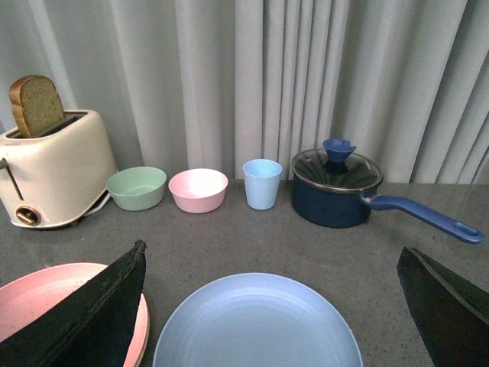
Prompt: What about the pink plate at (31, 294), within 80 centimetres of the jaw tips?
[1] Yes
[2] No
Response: [1] Yes

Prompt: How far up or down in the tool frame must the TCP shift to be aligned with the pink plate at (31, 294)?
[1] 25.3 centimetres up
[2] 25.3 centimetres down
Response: [2] 25.3 centimetres down

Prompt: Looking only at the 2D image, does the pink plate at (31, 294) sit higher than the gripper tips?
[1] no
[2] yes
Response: [1] no

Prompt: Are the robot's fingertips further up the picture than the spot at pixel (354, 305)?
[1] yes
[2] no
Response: [1] yes

